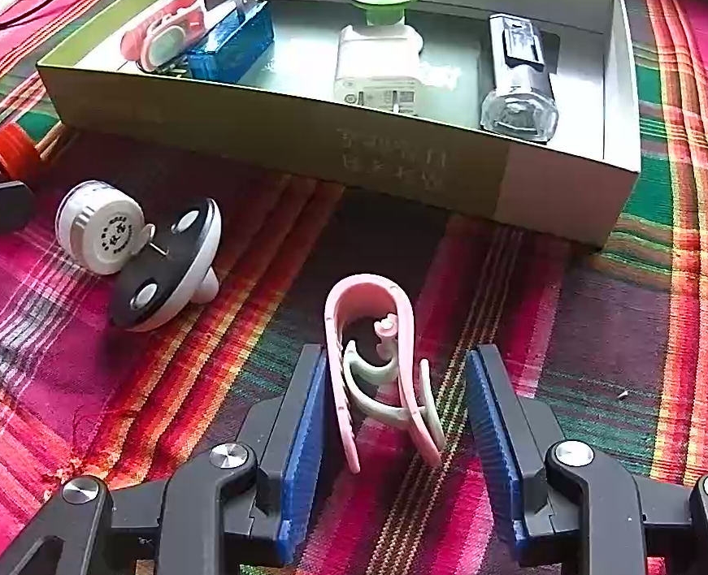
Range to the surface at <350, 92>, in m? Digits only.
0.175

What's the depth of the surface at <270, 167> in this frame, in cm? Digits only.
17.5

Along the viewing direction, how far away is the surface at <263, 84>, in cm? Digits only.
20.5

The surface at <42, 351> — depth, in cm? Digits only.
14.1

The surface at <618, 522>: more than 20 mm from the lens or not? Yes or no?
Yes

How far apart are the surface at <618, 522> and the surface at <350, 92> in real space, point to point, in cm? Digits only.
16.3

